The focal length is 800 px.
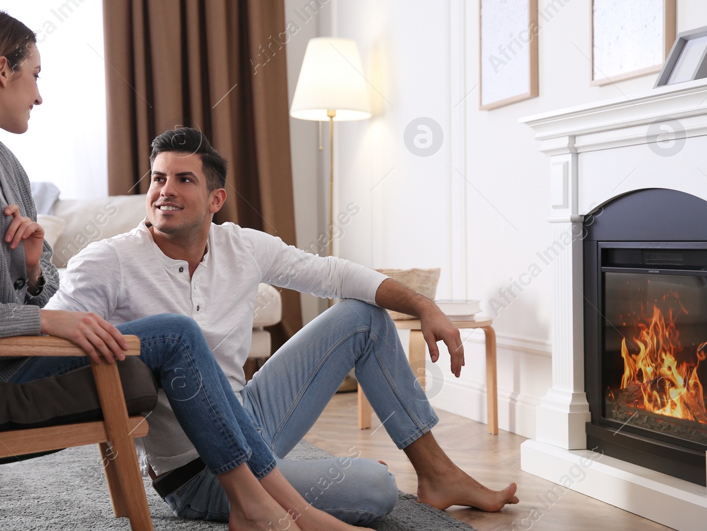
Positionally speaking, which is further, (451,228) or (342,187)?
(342,187)

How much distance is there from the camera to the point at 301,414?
1.76m

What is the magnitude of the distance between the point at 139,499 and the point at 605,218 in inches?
55.2

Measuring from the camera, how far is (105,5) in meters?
3.80

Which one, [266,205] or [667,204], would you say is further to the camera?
[266,205]

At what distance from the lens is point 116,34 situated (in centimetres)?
381

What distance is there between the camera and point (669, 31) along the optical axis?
216 centimetres

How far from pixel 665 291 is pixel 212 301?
3.61ft

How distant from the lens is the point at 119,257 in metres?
1.66

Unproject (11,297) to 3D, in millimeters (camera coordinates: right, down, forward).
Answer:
(-624, 58, 1418)

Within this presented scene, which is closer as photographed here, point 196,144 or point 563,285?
point 196,144

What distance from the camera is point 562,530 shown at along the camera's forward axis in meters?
1.77

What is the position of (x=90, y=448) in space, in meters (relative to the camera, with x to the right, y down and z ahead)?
(-0.86, 0.60, 2.56)

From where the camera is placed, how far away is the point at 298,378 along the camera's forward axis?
1743 mm

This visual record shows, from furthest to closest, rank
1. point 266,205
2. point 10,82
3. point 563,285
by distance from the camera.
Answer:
point 266,205 → point 563,285 → point 10,82

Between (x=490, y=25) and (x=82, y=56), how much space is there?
80.1 inches

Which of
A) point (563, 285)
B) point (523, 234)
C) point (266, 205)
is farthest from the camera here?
point (266, 205)

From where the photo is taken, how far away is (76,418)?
53.8 inches

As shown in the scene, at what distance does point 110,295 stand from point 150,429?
288 millimetres

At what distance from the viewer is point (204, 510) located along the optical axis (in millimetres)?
1723

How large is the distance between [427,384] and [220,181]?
1.67m

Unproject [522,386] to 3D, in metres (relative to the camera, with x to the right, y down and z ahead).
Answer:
(0.58, 0.42, 2.80)

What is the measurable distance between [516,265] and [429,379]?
731 millimetres
